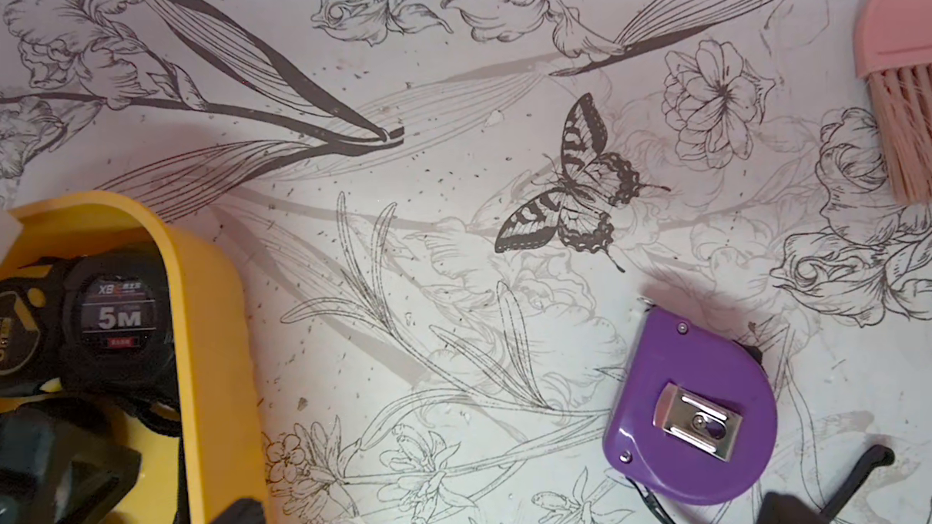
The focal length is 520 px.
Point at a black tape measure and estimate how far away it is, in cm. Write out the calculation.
Pixel: (71, 324)
Edge pixels: (61, 259), (70, 389)
Size in pixels = sqrt((70 - 61)^2 + (389 - 259)^2) = 130 px
Real size ≈ 5.9 cm
Depth = focal length * real size / size in pixels = 520 * 5.9 / 130 = 23.6 cm
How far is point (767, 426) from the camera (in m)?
0.217
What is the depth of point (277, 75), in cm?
30.2
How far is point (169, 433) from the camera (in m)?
0.260
